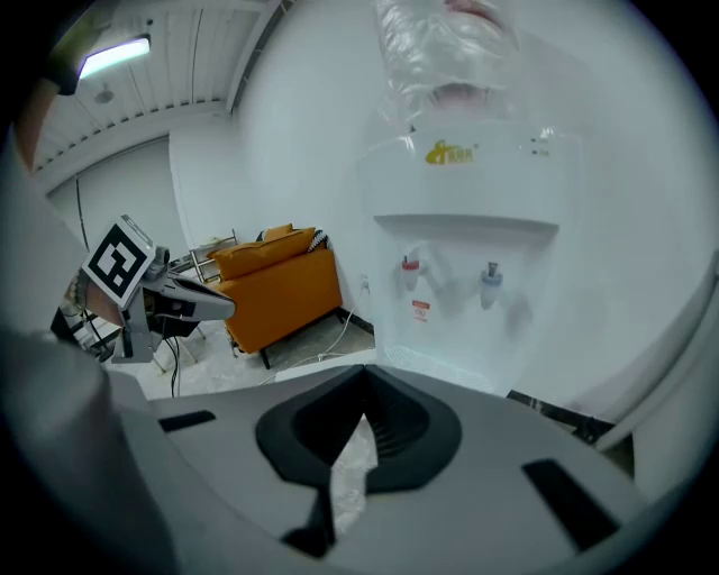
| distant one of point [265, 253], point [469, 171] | point [265, 253] |
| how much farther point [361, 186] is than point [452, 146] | 99 millimeters |
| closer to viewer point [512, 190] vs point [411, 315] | point [512, 190] |
